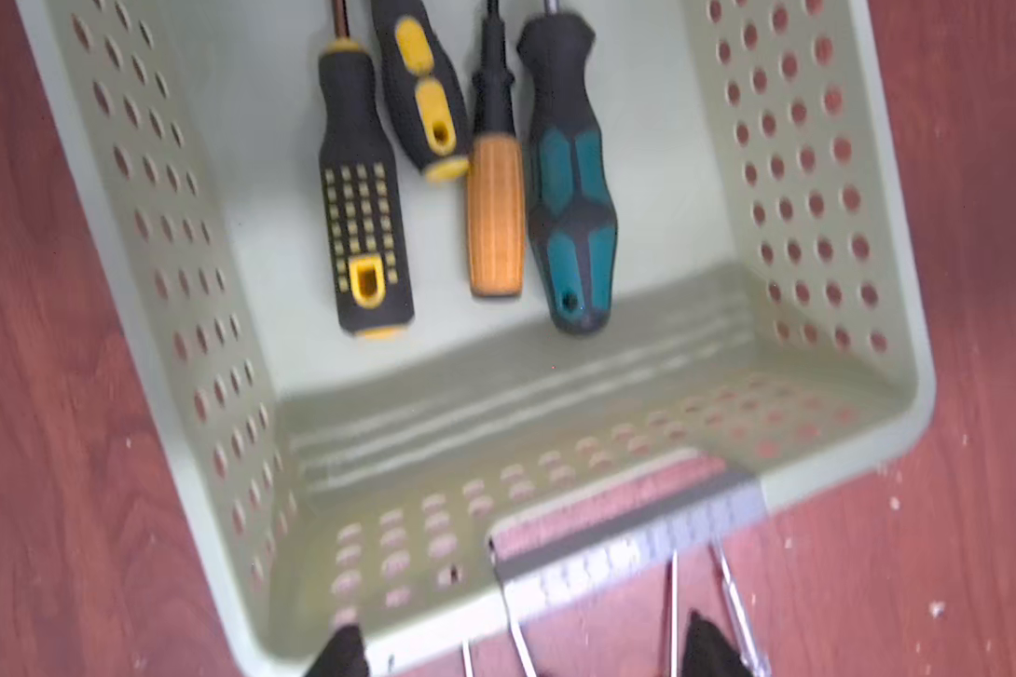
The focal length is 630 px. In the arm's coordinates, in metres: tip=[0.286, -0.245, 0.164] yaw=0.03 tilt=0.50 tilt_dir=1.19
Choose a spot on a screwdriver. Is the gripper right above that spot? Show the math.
Screwdriver: at (367, 246)
Going straight down, the gripper lands at: (441, 423)
Offset right in the picture ≈ -0.027 m
Offset up in the picture ≈ 0.063 m
Picture right, in the arm's axes = (cos(yaw), sin(yaw)) = (cos(0.03), sin(0.03)) = (1.000, 0.030)
Picture up, in the arm's axes = (-sin(yaw), cos(yaw)) = (-0.030, 1.000)
Move = offset right × picture right + offset up × picture up = -0.027 × (1.000, 0.030) + 0.063 × (-0.030, 1.000) = (-0.029, 0.062) m
Target = tip + move = (0.286, -0.245) + (-0.029, 0.062) = (0.257, -0.183) m
Length of the move = √((-0.029)² + 0.062²) = 0.068 m
Lined up (within 0.02 m)? 0.068 ≥ 0.02, so no
